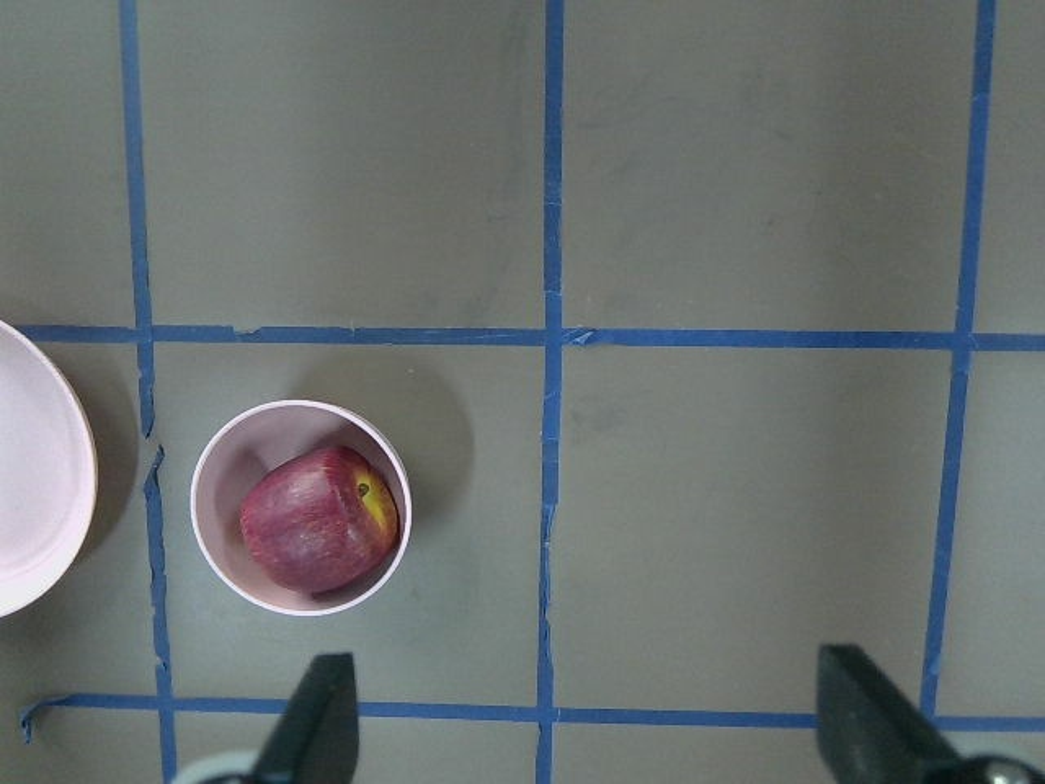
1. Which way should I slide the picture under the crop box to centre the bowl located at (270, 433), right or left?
right
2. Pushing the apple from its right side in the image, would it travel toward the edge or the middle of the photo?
the edge
